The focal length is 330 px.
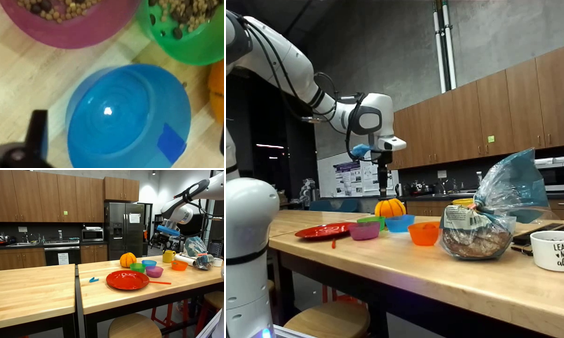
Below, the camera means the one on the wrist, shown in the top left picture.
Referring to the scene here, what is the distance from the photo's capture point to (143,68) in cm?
29.4

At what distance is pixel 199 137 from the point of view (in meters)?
0.389

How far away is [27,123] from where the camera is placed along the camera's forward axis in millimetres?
297

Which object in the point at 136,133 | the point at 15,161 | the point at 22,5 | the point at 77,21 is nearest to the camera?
the point at 15,161

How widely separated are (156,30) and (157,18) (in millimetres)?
11

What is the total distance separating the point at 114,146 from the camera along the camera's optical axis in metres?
0.334

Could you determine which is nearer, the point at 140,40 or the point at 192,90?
the point at 140,40

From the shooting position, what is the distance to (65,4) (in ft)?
0.914

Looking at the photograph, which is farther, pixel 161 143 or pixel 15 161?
pixel 161 143

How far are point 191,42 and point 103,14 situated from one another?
0.104 metres

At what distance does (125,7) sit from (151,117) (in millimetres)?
119

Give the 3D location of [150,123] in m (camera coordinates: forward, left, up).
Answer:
(0.339, -0.038, -0.041)

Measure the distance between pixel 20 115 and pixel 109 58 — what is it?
0.325 ft

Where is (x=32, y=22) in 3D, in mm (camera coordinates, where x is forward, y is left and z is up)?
(265, 66, 51)

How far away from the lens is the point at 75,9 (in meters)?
0.283

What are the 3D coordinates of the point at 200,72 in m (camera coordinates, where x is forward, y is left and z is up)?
(0.366, -0.095, 0.013)

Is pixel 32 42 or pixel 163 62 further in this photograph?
pixel 163 62

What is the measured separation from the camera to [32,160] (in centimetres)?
10.9

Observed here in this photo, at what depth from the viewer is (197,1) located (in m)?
0.317

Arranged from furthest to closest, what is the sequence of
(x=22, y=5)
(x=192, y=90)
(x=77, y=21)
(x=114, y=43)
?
1. (x=192, y=90)
2. (x=114, y=43)
3. (x=77, y=21)
4. (x=22, y=5)

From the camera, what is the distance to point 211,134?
395 mm

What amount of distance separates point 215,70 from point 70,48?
15.7cm
